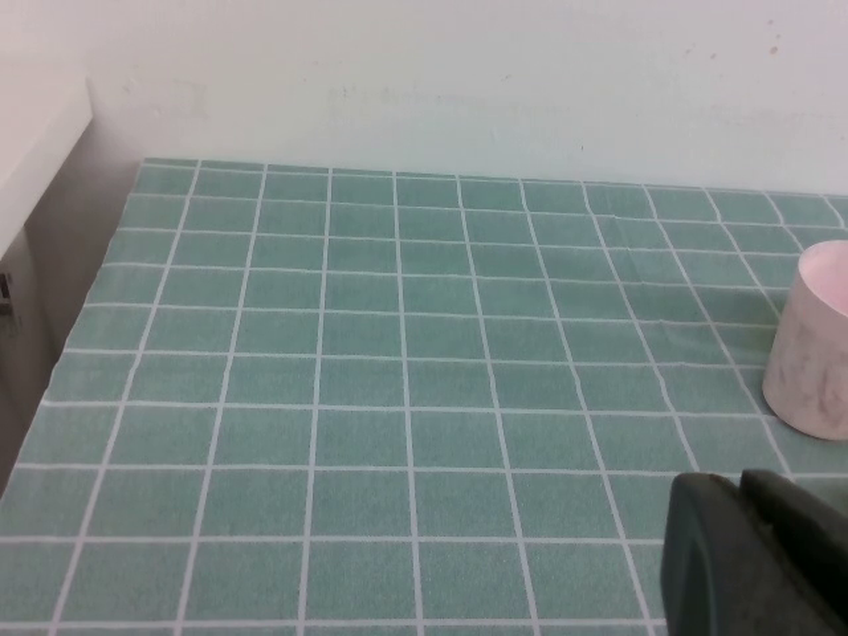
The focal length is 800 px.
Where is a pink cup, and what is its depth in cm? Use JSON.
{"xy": [815, 347], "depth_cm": 42.7}
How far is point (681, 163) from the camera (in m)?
0.659
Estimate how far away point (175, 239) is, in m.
0.545
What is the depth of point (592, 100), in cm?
62.2
